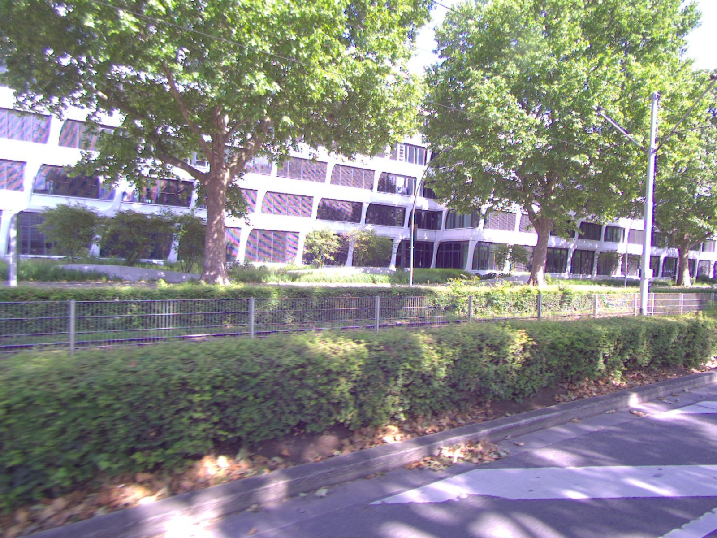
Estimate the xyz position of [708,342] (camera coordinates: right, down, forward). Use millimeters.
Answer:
(5969, 1199, 7602)

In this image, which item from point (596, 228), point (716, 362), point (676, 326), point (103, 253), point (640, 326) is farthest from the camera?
point (596, 228)

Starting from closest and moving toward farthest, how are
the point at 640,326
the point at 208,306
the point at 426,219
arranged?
the point at 640,326 < the point at 208,306 < the point at 426,219

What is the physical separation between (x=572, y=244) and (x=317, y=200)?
3441 centimetres

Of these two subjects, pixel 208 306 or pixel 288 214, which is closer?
pixel 208 306

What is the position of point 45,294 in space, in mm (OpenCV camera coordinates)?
(-5964, 461, 8314)

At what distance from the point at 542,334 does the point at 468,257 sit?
43749 mm

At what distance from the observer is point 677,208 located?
142 feet

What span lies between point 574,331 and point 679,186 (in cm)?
4440

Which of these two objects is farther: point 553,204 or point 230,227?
point 230,227

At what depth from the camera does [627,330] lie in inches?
238

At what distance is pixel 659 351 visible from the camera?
6604 millimetres

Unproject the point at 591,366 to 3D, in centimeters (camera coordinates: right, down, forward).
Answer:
(299, 120, 570)

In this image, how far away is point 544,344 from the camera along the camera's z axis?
516cm

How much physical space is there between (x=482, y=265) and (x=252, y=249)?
82.9 ft

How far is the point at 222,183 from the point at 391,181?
30213 mm

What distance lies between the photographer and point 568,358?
17.5 ft

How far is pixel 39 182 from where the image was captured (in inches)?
1289

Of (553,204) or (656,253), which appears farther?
(656,253)

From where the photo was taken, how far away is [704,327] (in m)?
7.34

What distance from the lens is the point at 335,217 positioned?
4570 centimetres

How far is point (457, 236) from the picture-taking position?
49077mm

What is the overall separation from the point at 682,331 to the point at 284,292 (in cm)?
797
